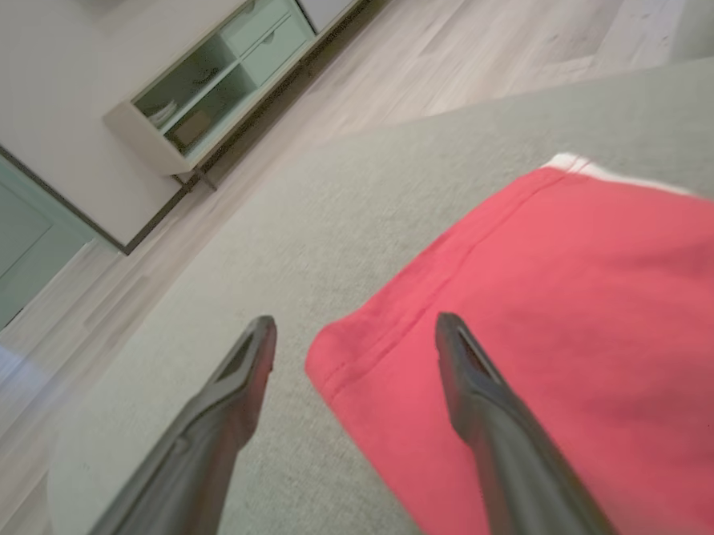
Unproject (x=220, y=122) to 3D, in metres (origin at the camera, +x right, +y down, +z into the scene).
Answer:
(-0.648, -0.689, 1.906)

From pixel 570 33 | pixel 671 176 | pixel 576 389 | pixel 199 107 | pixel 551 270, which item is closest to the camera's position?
pixel 576 389

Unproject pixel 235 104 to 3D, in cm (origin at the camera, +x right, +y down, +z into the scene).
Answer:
(-59.0, -79.2, 195.9)

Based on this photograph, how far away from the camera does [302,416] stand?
0.20 meters

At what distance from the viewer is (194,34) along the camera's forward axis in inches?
79.86

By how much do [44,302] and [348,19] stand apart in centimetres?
268.8

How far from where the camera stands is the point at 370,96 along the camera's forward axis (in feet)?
5.24

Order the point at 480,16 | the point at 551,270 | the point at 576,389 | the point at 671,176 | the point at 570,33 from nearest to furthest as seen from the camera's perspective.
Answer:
the point at 576,389
the point at 551,270
the point at 671,176
the point at 570,33
the point at 480,16

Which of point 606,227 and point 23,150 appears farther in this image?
point 23,150

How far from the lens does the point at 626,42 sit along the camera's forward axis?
0.93 metres

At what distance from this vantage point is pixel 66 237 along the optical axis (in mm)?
2519

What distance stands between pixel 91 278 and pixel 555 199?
2469 mm

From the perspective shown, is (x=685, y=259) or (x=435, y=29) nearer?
(x=685, y=259)

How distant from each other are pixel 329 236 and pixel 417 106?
113.6 centimetres

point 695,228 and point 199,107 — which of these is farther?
point 199,107

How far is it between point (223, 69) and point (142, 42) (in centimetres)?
40.8

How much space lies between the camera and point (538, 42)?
1.15 m

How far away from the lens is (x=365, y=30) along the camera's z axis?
2.35m

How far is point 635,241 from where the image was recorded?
11.3cm

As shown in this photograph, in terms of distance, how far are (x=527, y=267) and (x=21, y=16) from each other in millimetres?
2260

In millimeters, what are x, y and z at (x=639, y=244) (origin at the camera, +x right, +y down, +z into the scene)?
(79, -6, 111)

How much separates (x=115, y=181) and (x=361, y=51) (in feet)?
4.52

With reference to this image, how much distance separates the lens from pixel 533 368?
0.10 metres
